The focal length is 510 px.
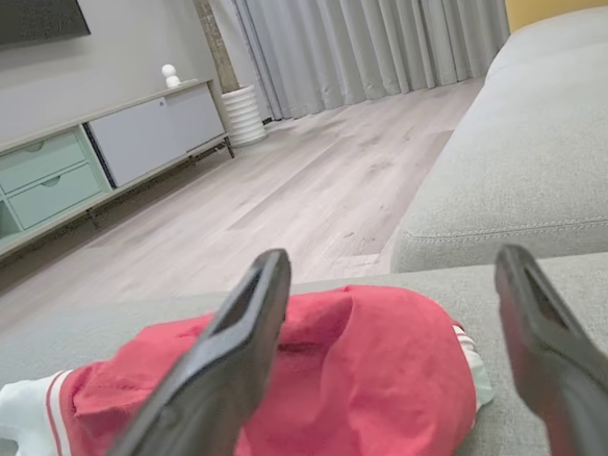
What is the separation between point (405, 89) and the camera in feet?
11.978

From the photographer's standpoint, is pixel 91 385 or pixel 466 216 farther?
pixel 466 216

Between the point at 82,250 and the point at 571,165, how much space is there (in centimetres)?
213.7

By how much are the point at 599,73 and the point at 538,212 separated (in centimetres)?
55.3

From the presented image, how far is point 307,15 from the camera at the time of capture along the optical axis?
373.7 centimetres

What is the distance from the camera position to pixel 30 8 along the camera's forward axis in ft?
8.227

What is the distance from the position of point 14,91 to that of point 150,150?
2.030 feet

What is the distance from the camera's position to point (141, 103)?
2627mm

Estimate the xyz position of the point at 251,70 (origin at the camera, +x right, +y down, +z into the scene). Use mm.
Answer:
(-393, -1211, 4041)

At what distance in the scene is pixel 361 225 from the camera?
5.219ft

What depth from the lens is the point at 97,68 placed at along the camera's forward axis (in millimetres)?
2878

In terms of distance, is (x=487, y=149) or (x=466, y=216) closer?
(x=466, y=216)

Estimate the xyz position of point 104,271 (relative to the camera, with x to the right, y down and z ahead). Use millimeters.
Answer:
(-704, 155, 1972)

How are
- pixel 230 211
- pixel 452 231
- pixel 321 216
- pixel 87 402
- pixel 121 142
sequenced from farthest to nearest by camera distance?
pixel 121 142
pixel 230 211
pixel 321 216
pixel 452 231
pixel 87 402

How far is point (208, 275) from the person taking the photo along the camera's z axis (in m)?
1.614

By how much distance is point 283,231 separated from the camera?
1.758 m

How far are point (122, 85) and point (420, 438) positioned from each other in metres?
3.106

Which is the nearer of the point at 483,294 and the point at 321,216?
the point at 483,294

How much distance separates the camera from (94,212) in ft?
8.753

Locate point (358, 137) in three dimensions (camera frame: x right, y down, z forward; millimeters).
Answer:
(294, -483, 2747)

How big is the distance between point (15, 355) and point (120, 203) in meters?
2.521

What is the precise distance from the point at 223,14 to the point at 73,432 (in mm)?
3907

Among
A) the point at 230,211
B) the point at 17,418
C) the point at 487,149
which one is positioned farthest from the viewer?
the point at 230,211
